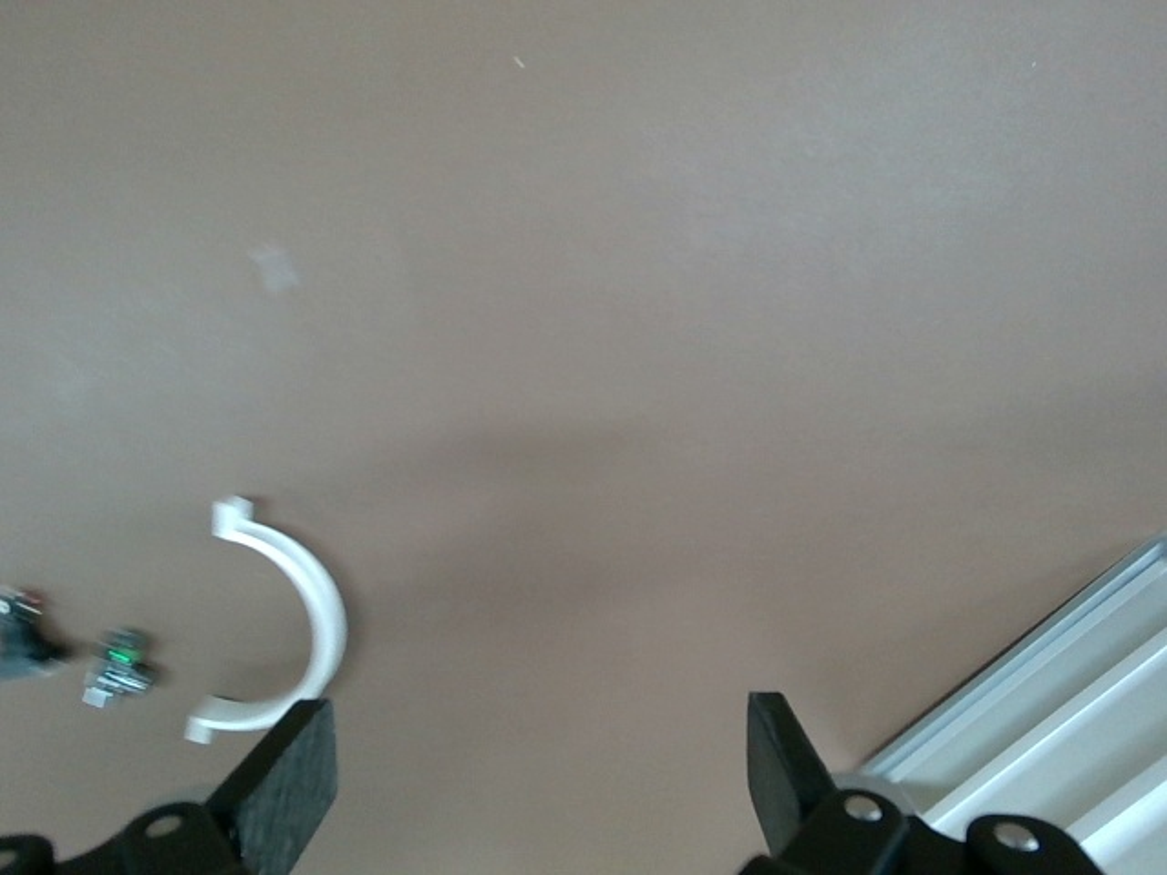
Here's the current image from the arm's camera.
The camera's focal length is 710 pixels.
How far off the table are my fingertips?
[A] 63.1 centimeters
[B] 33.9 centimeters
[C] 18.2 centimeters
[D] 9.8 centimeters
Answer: [B] 33.9 centimeters
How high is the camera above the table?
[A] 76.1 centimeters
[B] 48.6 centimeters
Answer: [B] 48.6 centimeters
